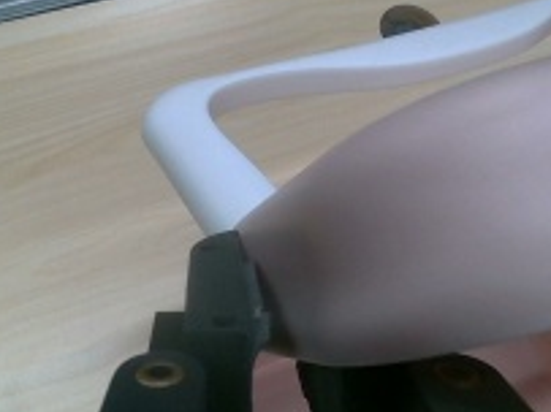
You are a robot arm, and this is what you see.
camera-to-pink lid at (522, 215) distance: 64 mm
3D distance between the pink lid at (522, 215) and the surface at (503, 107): 12 mm
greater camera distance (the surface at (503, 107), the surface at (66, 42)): The surface at (66, 42)
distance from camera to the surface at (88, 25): 391 mm
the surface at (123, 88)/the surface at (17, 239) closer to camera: The surface at (17, 239)
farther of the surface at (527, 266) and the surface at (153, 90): The surface at (153, 90)
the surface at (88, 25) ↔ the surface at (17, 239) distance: 157 mm
